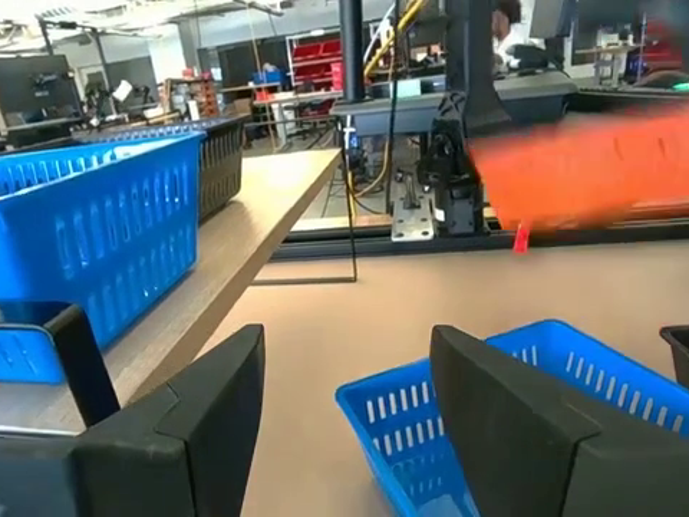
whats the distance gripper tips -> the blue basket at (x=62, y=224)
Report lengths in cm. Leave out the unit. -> 8.2
